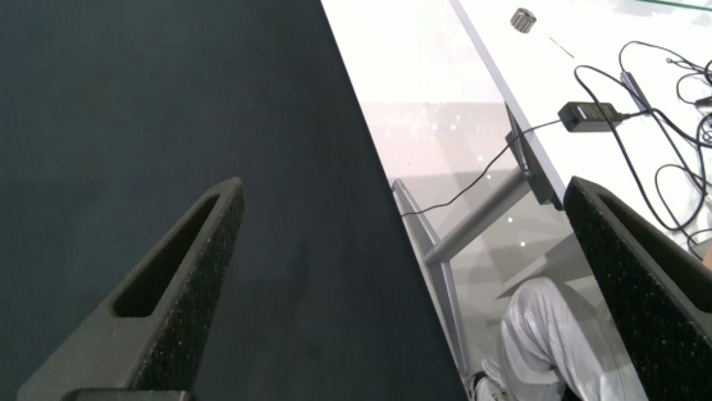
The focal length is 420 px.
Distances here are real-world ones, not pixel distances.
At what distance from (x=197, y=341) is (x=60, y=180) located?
0.44 meters

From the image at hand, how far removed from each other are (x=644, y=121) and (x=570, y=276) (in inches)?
14.31

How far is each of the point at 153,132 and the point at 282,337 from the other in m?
0.28

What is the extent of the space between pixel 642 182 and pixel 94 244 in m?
0.84

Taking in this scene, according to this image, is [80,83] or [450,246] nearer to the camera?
[80,83]

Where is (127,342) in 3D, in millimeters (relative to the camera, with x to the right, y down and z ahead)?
(-41, 25, 74)

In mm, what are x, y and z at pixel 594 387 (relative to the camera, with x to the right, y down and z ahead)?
(446, 349, 751)

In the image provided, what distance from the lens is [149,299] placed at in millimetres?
88

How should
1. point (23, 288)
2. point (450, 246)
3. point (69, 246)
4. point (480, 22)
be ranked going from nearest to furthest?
point (23, 288), point (69, 246), point (480, 22), point (450, 246)

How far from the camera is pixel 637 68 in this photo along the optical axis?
0.94 metres

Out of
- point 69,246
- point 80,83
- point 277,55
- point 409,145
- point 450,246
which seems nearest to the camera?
point 69,246

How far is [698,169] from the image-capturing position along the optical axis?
80.5 centimetres

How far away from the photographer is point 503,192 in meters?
0.89

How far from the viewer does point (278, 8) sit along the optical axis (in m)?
0.67

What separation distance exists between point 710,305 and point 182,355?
0.11 m

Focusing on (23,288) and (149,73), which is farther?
(149,73)

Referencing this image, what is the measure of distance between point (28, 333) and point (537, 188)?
73.6 centimetres

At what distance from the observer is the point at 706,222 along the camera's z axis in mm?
726

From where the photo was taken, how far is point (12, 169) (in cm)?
43.0

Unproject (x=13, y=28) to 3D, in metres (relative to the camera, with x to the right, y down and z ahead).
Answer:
(-0.412, -0.207, 0.514)

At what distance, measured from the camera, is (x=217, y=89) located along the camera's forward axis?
554mm

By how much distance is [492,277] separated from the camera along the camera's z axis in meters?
1.41

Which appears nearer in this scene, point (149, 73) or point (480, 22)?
point (149, 73)
